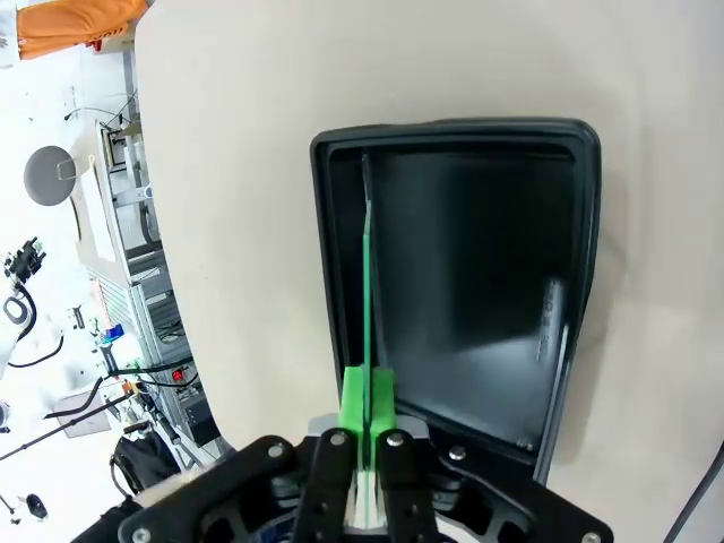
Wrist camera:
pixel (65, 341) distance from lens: 180.6 cm.
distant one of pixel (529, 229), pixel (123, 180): Pixel (123, 180).
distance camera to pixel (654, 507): 15.5 cm.
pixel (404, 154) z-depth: 19.8 cm.
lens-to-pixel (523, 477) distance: 8.9 cm.
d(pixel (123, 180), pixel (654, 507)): 249.1 cm.
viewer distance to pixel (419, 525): 7.5 cm.
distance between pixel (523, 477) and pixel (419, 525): 3.2 cm.
